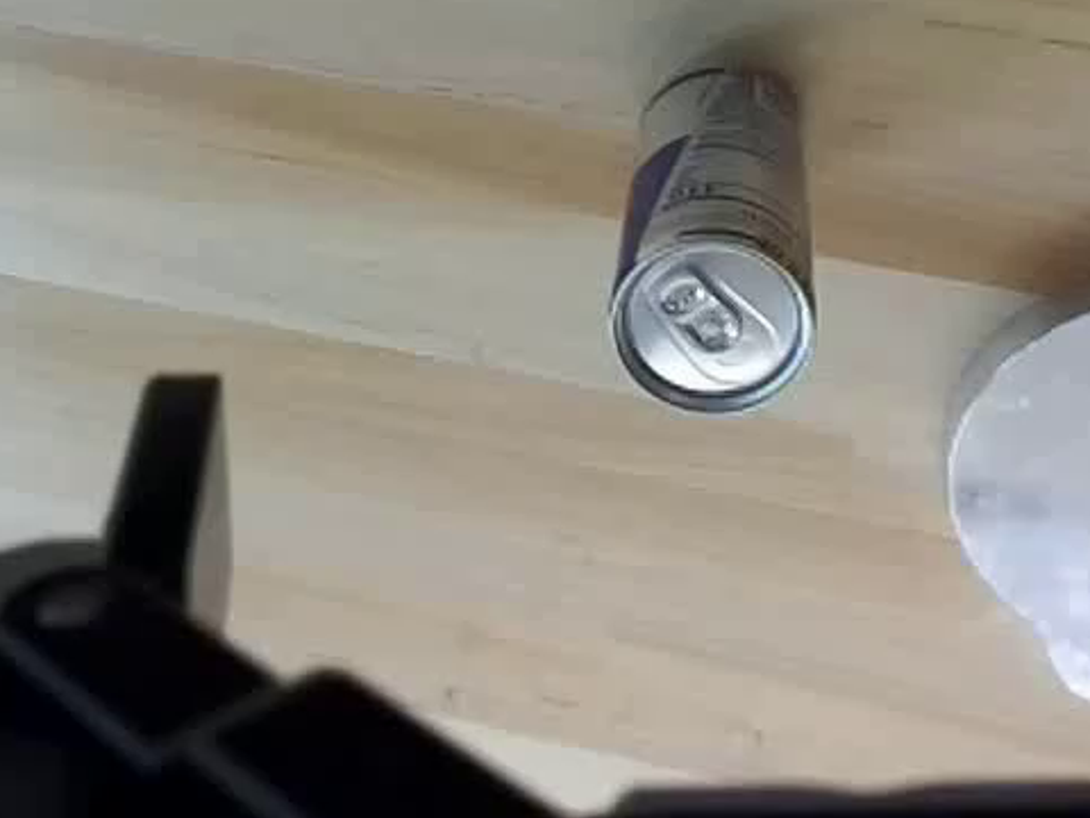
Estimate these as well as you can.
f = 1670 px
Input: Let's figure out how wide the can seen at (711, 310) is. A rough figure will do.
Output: Roughly 50 mm
